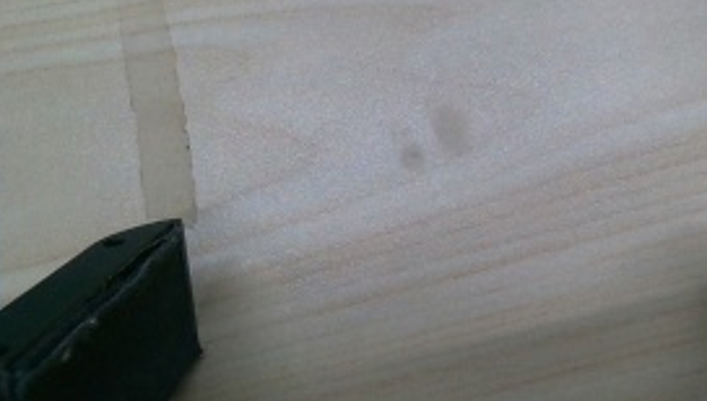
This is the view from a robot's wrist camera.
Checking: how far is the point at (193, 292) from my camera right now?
10.2 centimetres
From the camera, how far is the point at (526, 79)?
10.5 centimetres
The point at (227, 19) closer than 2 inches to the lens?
no
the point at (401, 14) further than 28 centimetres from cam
no
